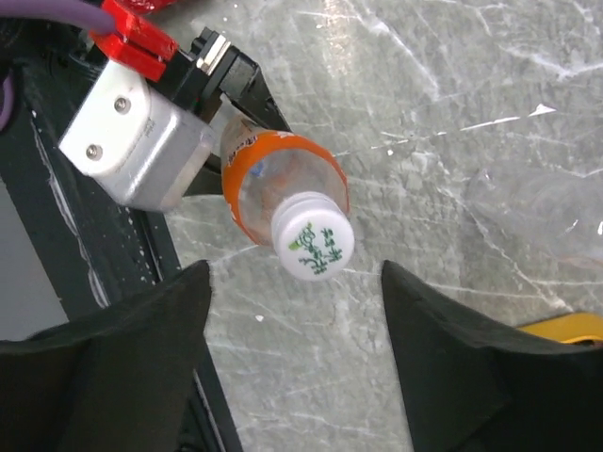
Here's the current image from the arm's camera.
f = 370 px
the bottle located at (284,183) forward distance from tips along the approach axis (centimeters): 3.4
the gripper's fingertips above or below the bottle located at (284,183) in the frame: below
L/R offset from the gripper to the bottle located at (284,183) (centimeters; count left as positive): +0.5
